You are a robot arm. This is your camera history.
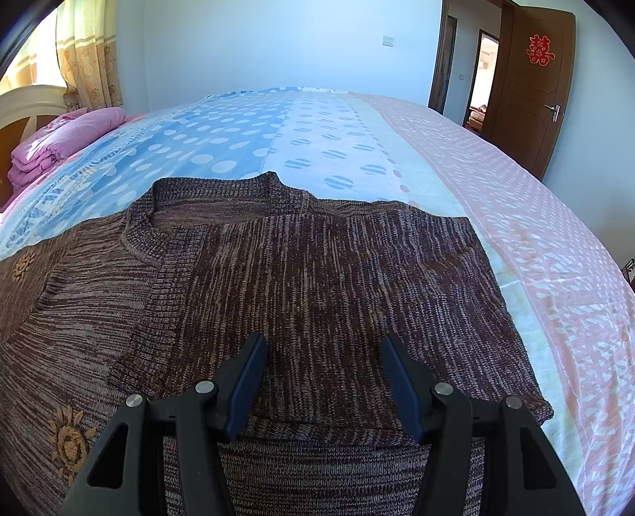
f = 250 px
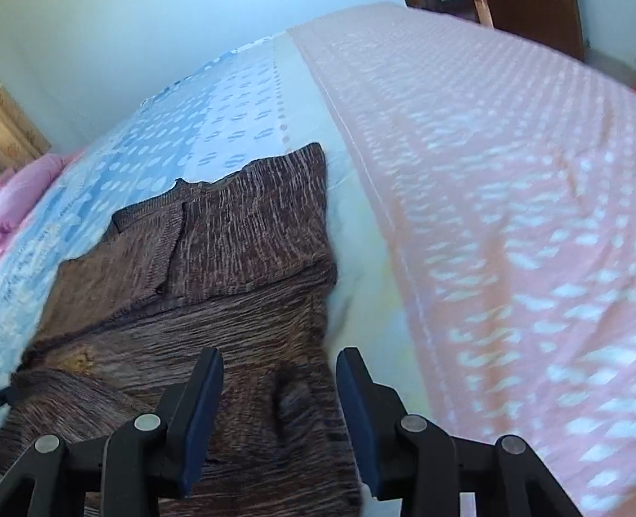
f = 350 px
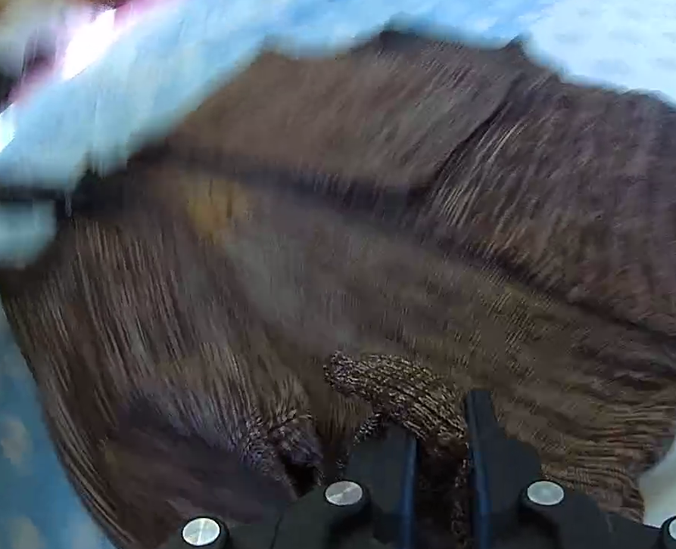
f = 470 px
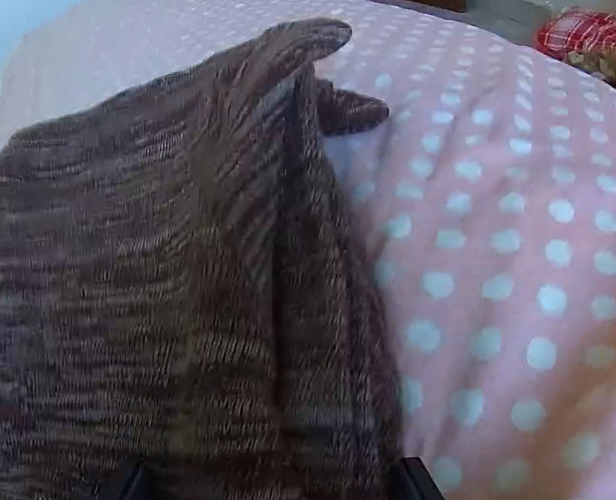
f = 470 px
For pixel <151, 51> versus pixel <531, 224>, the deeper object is pixel <151, 51>.
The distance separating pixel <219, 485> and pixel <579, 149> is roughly 7.6 in.
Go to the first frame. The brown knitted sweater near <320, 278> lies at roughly 5.6 in from the camera.
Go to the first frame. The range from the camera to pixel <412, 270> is 5.9 in.
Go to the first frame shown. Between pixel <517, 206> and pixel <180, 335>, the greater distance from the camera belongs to pixel <517, 206>.
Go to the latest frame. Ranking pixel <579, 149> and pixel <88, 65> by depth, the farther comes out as pixel <88, 65>.
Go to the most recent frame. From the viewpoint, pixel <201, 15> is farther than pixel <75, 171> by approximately 11.2 in.
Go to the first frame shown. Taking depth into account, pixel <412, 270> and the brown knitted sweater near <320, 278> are 2.3 in apart.
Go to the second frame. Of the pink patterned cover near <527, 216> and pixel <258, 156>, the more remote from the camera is pixel <258, 156>.
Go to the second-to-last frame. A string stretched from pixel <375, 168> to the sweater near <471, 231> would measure 2.6 in.
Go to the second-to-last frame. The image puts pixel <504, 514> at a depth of 2.7 in.
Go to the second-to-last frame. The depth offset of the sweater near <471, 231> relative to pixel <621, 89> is -2.3 in.
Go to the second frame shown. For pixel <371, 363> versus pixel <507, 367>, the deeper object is pixel <371, 363>.
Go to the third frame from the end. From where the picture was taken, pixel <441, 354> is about 6.7 in away.
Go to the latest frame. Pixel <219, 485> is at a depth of 3.6 in.
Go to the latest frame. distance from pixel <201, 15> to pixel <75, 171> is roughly 14.4 in
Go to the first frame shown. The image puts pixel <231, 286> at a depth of 5.4 in.
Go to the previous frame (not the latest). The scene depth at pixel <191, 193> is 10.7 in.
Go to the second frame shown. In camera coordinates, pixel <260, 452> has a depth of 6.1 in.
